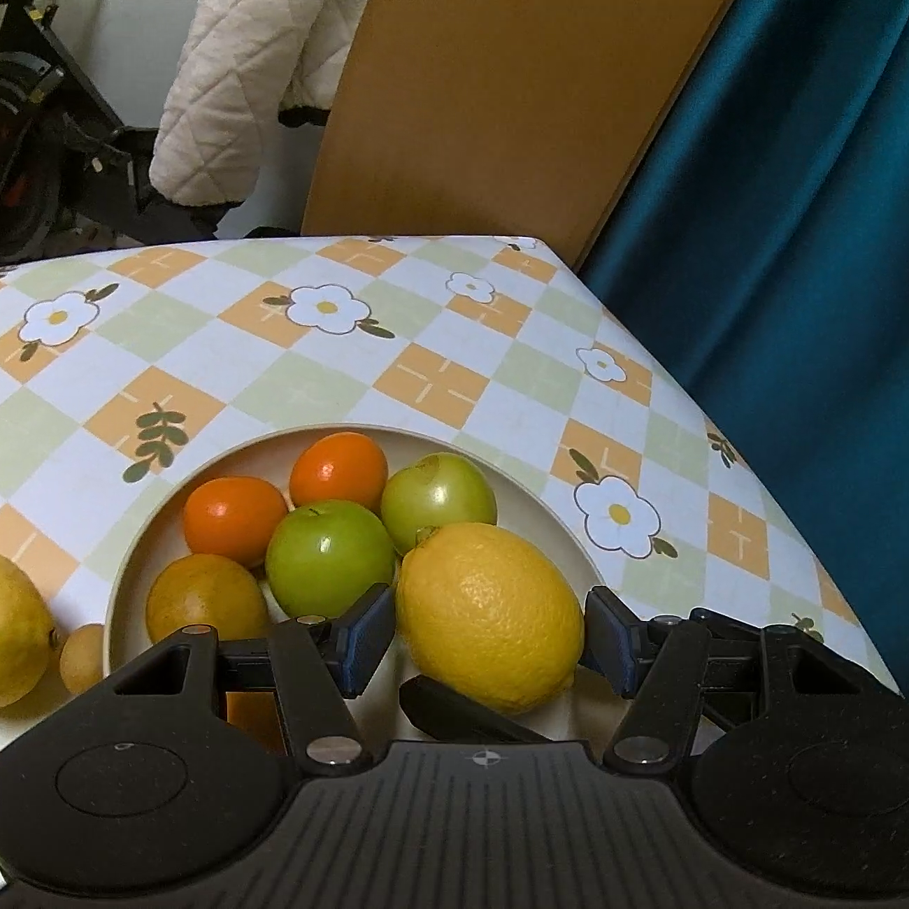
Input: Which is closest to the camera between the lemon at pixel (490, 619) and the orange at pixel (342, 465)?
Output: lemon
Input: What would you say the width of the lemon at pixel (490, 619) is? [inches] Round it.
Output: 2
